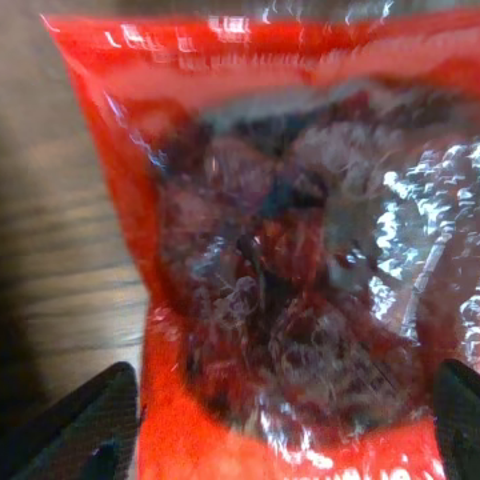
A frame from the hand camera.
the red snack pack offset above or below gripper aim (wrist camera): 5.2 cm up
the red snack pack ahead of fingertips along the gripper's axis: 1.5 cm
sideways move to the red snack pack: 0.7 cm to the right
